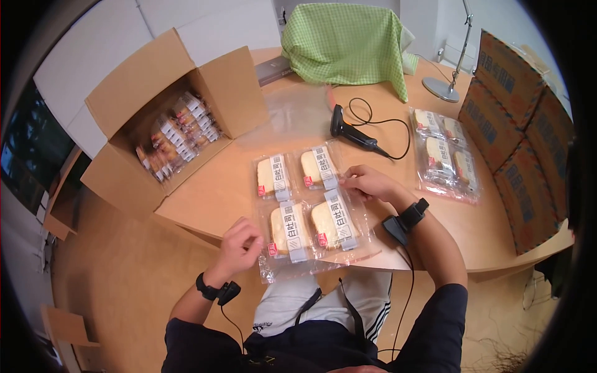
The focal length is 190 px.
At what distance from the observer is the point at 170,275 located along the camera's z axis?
105.9 centimetres

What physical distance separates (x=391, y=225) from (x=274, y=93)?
2.022ft

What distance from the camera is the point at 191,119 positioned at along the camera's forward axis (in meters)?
0.486

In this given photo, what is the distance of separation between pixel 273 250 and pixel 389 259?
24.5 centimetres

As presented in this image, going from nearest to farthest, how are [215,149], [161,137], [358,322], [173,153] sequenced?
[358,322] < [161,137] < [173,153] < [215,149]

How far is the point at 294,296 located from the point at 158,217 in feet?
4.212

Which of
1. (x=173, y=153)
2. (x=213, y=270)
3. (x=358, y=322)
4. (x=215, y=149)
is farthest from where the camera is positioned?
(x=215, y=149)

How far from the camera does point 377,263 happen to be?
34.1 cm

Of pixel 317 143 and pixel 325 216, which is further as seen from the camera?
pixel 317 143

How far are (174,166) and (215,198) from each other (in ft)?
0.707

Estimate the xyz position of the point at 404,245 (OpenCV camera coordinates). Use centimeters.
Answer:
(22.9, 11.7, 31.8)

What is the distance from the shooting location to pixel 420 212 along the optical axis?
28.9 centimetres

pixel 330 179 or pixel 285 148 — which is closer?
pixel 330 179

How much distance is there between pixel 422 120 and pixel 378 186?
1.131 feet

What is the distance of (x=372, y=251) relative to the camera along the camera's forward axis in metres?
0.352

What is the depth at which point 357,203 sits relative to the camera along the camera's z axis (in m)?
0.390

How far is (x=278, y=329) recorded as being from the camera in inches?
17.25

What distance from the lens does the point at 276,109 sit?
63.0cm

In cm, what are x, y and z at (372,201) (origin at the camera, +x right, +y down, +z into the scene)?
(17.7, 3.1, 38.3)

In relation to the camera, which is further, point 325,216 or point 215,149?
point 215,149

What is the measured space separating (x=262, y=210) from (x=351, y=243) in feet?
0.701

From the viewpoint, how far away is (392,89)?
0.615 metres

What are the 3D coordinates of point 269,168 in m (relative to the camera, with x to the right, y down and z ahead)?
(-0.050, -0.046, 0.481)
